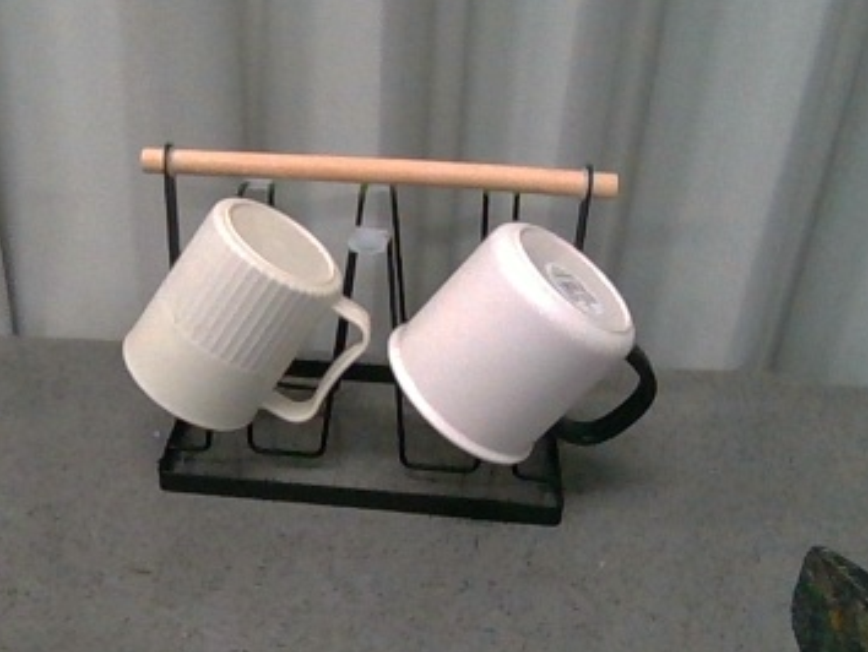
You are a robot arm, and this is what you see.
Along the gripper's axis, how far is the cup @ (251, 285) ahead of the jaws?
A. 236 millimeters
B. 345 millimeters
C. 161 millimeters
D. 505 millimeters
B. 345 millimeters

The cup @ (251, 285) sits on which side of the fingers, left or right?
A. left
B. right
A. left

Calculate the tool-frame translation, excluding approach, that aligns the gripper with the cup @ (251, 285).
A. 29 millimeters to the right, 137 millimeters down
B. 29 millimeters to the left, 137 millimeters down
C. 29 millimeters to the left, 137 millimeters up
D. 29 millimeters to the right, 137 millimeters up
B. 29 millimeters to the left, 137 millimeters down

